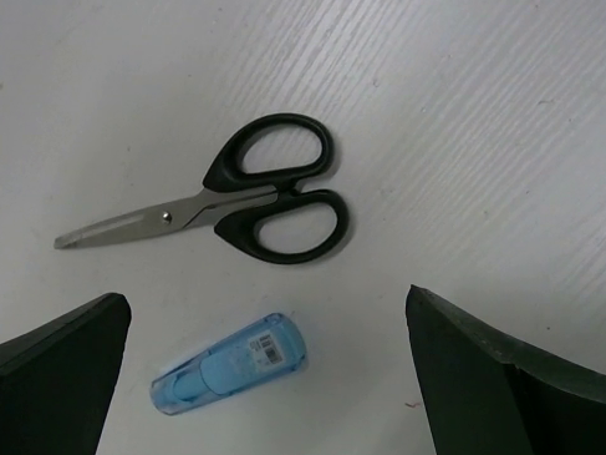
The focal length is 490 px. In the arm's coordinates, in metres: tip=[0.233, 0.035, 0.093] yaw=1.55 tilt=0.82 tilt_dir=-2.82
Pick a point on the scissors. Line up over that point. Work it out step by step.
Scissors: at (235, 202)
Spot straight below the gripper: (326, 262)
Error right in the image ~ -0.040 m
Error up in the image ~ 0.026 m
Image right, in the arm's axes = (cos(yaw), sin(yaw)) = (cos(1.55), sin(1.55)) = (0.021, 1.000)
Image up, in the arm's axes = (-sin(yaw), cos(yaw)) = (-1.000, 0.021)
Move = error right * image right + error up * image up = -0.040 * (0.021, 1.000) + 0.026 * (-1.000, 0.021) = (-0.027, -0.039) m
New position = tip + move = (0.233, 0.035) + (-0.027, -0.039) = (0.206, -0.004) m
Length of the move = sqrt((-0.027)**2 + (-0.039)**2) = 0.047 m
Lined up before moving (within 0.02 m)? 0.047 >= 0.02, so no
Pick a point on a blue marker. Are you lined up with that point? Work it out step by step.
Blue marker: at (265, 352)
Spot straight below the gripper: (326, 262)
Error right in the image ~ -0.024 m
Error up in the image ~ -0.039 m
Image right, in the arm's axes = (cos(yaw), sin(yaw)) = (cos(1.55), sin(1.55)) = (0.021, 1.000)
Image up, in the arm's axes = (-sin(yaw), cos(yaw)) = (-1.000, 0.021)
Move = error right * image right + error up * image up = -0.024 * (0.021, 1.000) + (-0.039) * (-1.000, 0.021) = (0.038, -0.025) m
New position = tip + move = (0.233, 0.035) + (0.038, -0.025) = (0.271, 0.010) m
Length of the move = sqrt(0.038**2 + (-0.025)**2) = 0.045 m
Lined up (within 0.02 m)? 0.045 >= 0.02, so no
